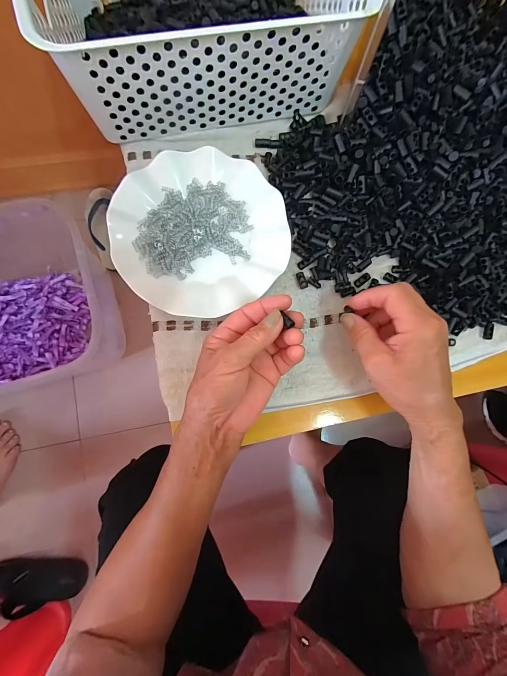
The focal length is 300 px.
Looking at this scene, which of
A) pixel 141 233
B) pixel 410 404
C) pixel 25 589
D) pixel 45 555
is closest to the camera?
pixel 410 404

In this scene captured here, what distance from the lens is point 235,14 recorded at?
321mm

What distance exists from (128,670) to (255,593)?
1.873ft

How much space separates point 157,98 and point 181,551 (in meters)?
0.43

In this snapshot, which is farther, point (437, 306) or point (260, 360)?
point (437, 306)

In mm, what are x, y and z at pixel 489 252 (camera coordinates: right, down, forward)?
(251, -91, 316)

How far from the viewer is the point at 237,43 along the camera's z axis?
0.854 feet

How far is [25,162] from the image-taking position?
742 mm

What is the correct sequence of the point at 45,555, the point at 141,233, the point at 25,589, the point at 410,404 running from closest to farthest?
the point at 410,404
the point at 141,233
the point at 25,589
the point at 45,555

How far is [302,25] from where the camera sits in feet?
0.85

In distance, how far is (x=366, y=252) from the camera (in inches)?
13.53

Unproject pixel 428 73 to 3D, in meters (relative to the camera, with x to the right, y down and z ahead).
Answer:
(0.171, -0.259, 0.290)

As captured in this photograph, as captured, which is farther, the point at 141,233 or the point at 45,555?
the point at 45,555

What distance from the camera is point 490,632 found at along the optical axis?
0.831 feet

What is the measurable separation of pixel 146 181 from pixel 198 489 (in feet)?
1.04

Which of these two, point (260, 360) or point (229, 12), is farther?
point (229, 12)

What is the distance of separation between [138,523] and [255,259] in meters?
0.28

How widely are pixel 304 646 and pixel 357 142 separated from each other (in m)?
0.50

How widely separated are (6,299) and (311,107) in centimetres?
79.6

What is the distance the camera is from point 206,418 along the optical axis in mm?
244

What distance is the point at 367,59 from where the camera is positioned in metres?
0.27

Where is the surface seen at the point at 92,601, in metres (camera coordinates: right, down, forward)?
(-0.145, 0.237, 0.267)

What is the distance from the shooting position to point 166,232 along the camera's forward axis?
0.32 m
